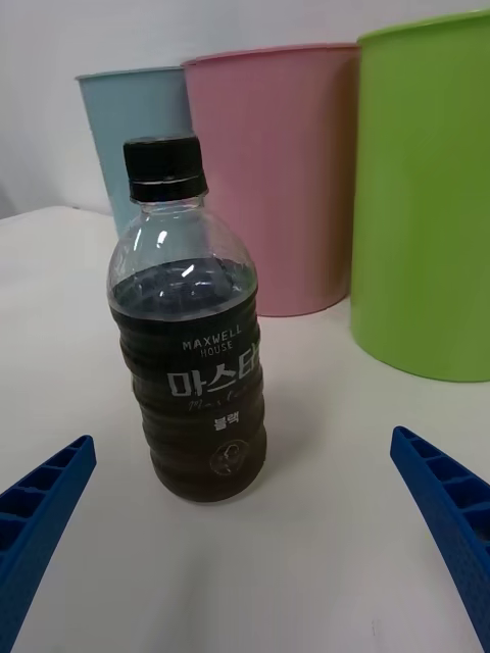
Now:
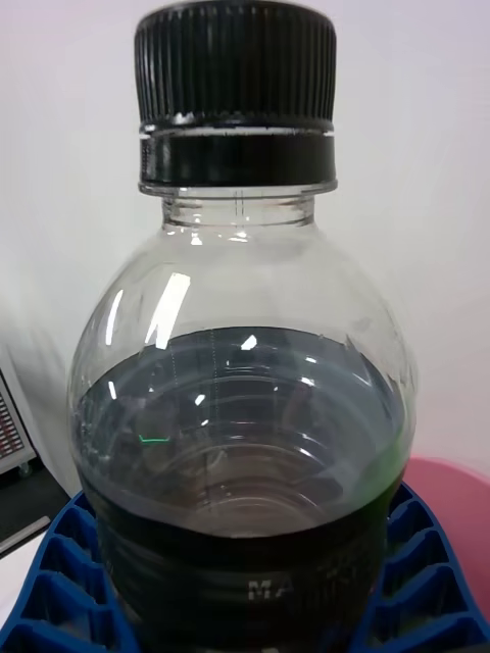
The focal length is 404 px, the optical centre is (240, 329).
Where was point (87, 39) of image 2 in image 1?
out of view
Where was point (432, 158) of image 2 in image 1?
out of view
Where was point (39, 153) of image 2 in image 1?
out of view
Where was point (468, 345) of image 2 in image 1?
out of view
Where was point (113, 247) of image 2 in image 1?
out of view
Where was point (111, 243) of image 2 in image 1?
out of view
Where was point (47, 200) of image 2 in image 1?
out of view
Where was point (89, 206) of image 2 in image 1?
out of view
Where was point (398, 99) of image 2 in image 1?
out of view
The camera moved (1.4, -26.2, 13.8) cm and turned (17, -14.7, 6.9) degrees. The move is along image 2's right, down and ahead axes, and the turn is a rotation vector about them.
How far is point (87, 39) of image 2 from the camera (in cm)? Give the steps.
In image 1: out of view, so can't triangulate
Depth ~ 46.9 cm
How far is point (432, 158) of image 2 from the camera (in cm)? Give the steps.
In image 1: out of view, so can't triangulate
Depth ~ 23.8 cm
